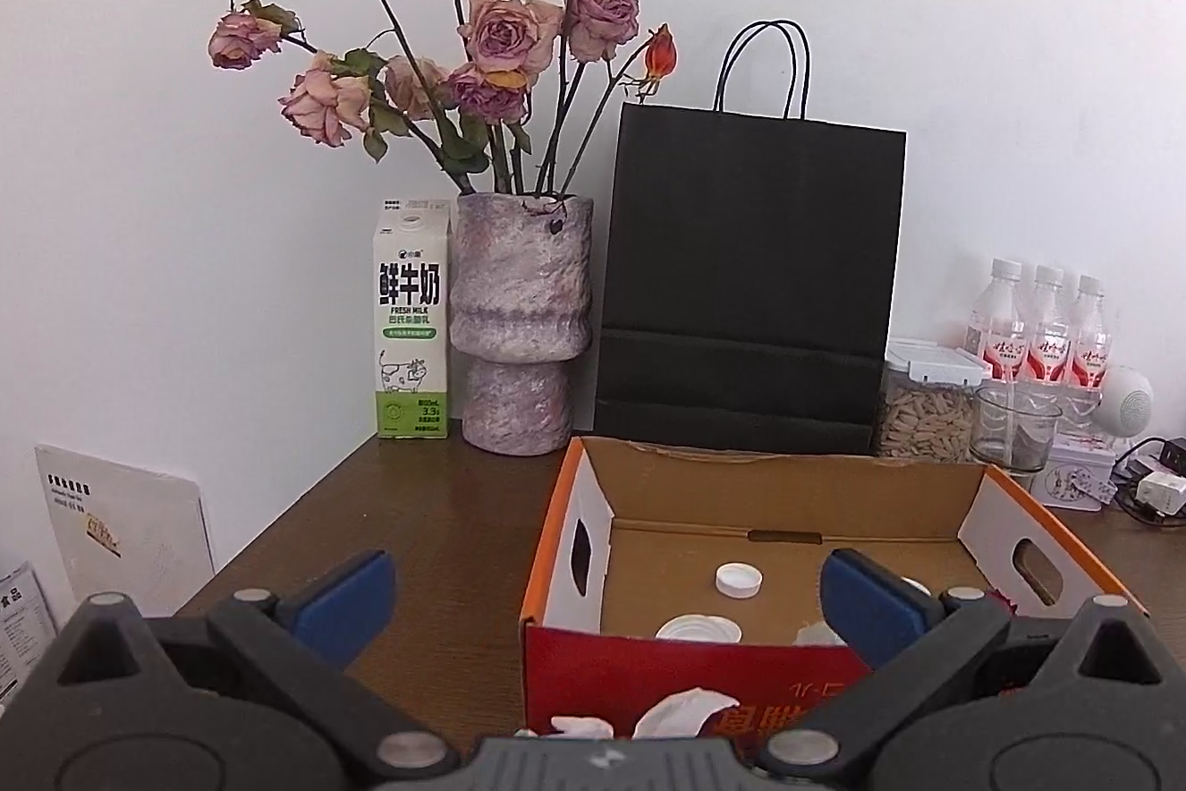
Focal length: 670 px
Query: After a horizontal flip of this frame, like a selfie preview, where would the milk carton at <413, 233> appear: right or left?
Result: right
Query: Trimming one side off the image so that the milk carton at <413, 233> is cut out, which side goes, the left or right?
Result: left
